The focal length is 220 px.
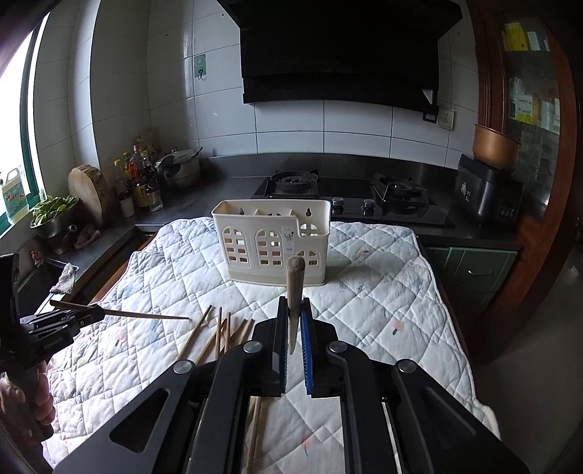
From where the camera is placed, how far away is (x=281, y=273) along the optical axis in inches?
15.93

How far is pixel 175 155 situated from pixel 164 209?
29.5cm

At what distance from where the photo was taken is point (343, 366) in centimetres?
7.0

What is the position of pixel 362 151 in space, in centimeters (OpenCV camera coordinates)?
(35.1, -47.3, 98.8)

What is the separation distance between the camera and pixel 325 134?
96.8 centimetres

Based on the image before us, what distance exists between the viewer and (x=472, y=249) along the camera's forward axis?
591 millimetres

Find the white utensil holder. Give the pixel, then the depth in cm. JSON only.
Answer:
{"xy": [271, 240], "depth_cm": 36.4}

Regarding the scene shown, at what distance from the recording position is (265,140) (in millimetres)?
1026

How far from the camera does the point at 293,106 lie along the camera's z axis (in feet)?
2.979

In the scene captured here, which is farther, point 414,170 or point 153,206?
point 414,170

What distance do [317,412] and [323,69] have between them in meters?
1.080

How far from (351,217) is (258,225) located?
1.408ft

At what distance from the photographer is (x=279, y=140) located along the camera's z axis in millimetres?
1017

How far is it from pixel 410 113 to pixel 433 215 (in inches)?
21.48

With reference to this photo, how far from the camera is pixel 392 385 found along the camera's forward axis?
6.2 centimetres

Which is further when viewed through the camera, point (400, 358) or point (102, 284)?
point (102, 284)

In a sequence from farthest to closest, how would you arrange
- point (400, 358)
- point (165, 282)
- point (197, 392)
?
point (165, 282) → point (400, 358) → point (197, 392)

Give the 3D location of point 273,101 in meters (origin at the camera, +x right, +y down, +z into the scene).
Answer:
(-0.083, -0.699, 0.901)

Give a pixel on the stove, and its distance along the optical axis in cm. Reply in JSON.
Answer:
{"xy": [349, 189], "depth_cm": 90.7}
